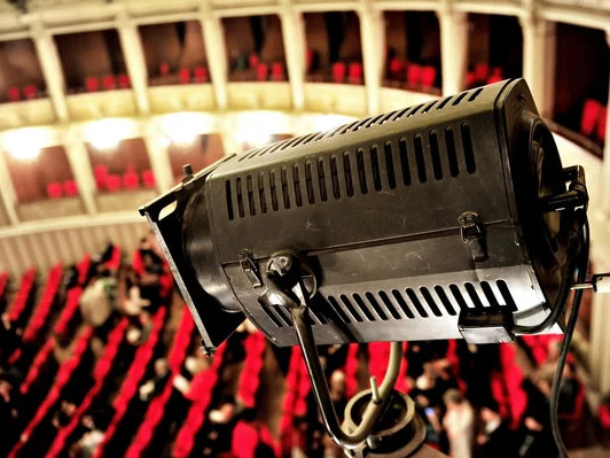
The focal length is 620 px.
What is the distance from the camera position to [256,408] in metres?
7.53

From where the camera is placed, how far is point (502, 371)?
6.88 m

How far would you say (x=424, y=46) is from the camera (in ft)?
32.7

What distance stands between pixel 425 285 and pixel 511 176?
308mm

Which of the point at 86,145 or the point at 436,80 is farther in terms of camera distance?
the point at 86,145

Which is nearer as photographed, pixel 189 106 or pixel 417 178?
pixel 417 178

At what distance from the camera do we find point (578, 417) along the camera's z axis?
6364 millimetres

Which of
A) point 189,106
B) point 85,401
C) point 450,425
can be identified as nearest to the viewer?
point 450,425

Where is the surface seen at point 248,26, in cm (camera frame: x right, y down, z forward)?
(-112, -397, 1214)

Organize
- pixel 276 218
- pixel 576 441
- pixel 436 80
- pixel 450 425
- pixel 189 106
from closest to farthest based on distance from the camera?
pixel 276 218 < pixel 450 425 < pixel 576 441 < pixel 436 80 < pixel 189 106

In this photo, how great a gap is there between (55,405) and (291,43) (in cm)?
684

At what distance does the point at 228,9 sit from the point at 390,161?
35.0 feet

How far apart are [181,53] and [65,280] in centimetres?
517

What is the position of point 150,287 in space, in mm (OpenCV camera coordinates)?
(-2632, 998, 10564)

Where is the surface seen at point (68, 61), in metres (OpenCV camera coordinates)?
(-4.96, -3.51, 12.98)

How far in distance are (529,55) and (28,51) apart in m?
10.3

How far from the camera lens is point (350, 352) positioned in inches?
304

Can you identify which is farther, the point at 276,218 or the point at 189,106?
the point at 189,106

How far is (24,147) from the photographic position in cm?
1272

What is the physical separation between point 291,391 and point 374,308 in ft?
19.5

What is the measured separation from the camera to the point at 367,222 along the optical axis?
4.34 feet

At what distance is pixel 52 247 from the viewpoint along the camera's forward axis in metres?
13.5

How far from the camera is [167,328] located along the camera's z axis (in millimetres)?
10575
